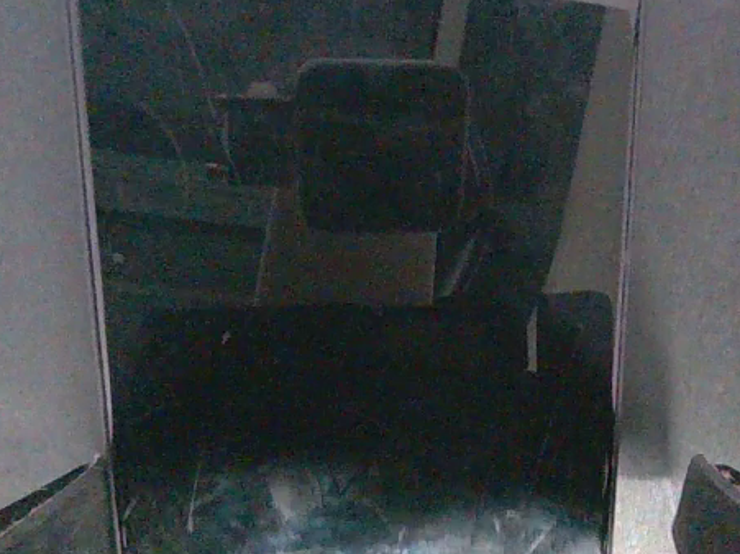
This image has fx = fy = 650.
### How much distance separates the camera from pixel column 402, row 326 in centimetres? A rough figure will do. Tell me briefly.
Somewhere near 9 cm.

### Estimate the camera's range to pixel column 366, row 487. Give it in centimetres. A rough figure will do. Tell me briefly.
It's roughly 9 cm from the lens.

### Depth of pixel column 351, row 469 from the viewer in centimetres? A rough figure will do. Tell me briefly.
Looks like 9 cm.

